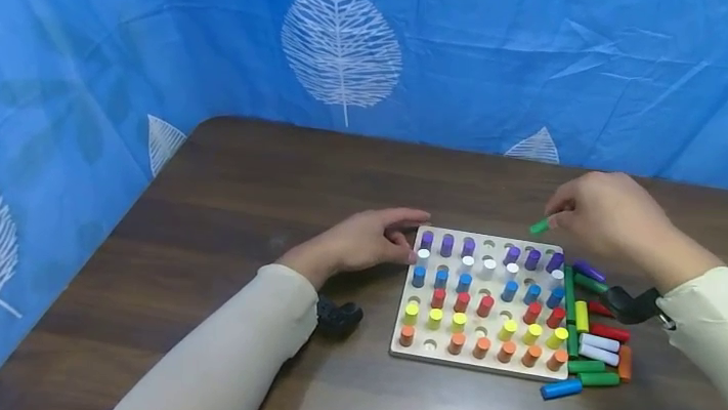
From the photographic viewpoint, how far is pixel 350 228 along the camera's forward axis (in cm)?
54.4

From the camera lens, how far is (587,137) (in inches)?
26.65

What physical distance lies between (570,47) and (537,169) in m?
0.25

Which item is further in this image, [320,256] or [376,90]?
[376,90]

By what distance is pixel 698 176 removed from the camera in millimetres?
683

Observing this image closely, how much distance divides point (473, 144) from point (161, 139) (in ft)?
1.49

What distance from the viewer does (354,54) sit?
0.64 meters

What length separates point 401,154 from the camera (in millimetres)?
763

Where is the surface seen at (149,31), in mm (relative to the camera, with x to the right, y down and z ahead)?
(-266, -241, 637)

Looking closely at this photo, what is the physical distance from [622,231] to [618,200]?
3.2cm

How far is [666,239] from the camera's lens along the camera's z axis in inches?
14.32

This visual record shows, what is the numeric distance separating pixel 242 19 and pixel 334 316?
17.52 inches

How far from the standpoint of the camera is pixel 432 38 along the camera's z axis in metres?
0.60

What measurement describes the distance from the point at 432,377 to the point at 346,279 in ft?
0.52

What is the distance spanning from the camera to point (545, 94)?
636 mm

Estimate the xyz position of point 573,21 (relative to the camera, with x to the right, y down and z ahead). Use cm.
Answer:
(24.7, -24.1, 54.2)

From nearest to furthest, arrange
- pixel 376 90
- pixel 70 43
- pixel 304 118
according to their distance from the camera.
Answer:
pixel 70 43 → pixel 376 90 → pixel 304 118

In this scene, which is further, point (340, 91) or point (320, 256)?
point (340, 91)

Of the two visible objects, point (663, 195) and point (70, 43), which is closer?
point (70, 43)

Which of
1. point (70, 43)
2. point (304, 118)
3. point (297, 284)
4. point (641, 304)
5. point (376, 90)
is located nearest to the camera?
point (641, 304)

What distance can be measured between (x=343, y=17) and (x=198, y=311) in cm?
42.1

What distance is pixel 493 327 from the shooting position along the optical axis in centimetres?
52.4

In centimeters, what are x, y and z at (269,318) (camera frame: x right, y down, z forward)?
(-8.1, 11.1, 43.6)
